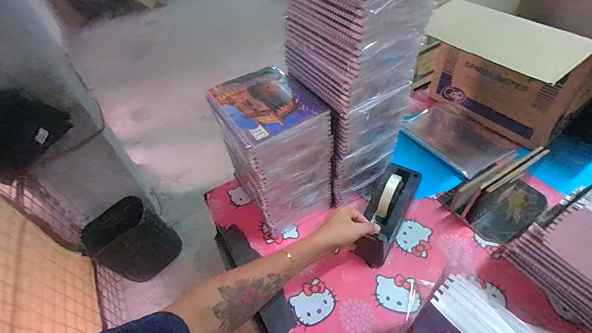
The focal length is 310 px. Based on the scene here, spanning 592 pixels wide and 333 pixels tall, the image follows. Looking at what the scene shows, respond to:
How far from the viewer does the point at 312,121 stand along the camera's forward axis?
523 mm

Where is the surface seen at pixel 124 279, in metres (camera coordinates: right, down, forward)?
(-0.858, 0.565, 1.583)

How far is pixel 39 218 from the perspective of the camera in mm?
1217

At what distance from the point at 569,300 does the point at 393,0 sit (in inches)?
23.03

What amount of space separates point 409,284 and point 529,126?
537 mm

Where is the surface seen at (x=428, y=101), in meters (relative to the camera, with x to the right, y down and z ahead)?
(0.442, -0.216, 1.040)

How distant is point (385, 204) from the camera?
0.61 metres

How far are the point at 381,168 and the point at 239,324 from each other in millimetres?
442

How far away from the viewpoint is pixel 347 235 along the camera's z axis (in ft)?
1.74

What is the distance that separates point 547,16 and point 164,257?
1.91 metres

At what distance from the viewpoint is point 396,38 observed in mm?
482

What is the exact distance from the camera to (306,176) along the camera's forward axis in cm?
60.7

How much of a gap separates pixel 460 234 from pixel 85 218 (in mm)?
1581

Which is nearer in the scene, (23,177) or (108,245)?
(23,177)

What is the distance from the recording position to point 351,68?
47.6 cm

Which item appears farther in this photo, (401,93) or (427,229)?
(427,229)

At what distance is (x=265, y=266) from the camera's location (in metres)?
0.47

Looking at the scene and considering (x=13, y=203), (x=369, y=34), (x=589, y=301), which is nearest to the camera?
(x=369, y=34)

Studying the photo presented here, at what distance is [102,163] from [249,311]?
126.7cm

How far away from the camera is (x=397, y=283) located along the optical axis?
0.61m

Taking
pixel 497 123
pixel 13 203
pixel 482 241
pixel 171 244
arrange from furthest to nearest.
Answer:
pixel 171 244 → pixel 13 203 → pixel 497 123 → pixel 482 241

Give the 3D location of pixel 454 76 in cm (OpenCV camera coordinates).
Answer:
(45.7, -25.8, 89.4)
